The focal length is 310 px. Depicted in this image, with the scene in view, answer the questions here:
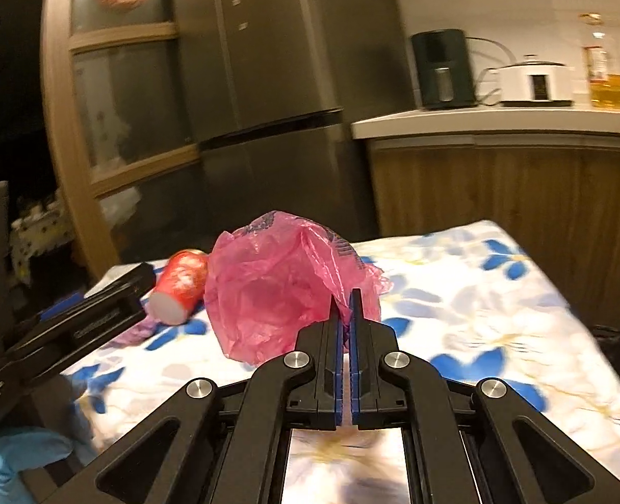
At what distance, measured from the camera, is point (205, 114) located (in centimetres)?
106.7

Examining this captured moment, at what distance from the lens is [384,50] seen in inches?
36.67

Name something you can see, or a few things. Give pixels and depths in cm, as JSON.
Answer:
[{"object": "kitchen counter", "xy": [527, 118], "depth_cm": 52.1}, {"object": "crumpled pink plastic bag", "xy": [278, 296], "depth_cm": 13.7}]

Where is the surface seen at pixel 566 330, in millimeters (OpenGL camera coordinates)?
(225, -78, -202)

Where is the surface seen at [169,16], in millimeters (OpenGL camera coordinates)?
(-686, 1033, -1003)

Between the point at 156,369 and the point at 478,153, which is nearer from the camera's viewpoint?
the point at 156,369

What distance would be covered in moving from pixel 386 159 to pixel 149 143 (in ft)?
3.209

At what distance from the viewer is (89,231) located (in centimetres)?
94.9

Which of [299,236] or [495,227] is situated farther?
[495,227]

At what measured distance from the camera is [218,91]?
0.966 metres

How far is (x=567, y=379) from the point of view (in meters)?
0.159

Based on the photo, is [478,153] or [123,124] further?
[123,124]

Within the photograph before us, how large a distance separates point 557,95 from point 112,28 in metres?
1.622

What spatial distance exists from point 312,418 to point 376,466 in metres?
0.122

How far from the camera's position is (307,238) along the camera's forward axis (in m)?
0.136

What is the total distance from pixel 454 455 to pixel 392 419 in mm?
25

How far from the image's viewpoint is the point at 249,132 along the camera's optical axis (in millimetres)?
961

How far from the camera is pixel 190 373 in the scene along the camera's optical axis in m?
0.262
